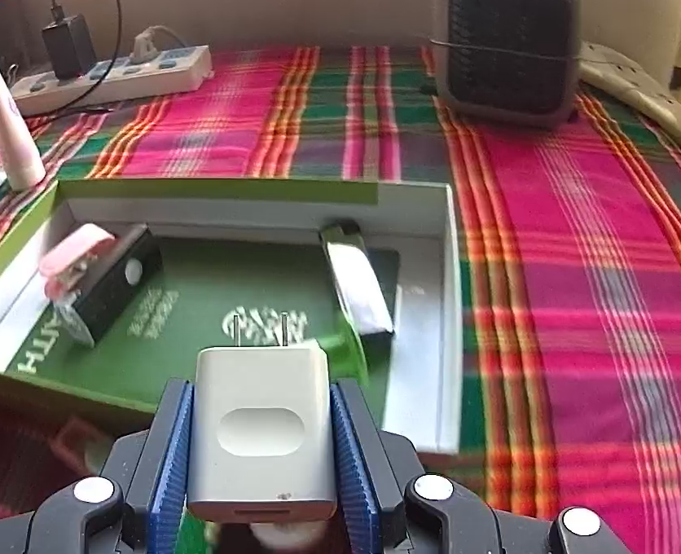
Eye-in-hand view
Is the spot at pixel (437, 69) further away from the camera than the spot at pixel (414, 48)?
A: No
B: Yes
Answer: A
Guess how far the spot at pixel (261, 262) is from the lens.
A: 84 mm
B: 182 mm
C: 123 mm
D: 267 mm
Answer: D
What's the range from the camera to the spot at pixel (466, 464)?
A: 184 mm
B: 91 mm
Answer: A
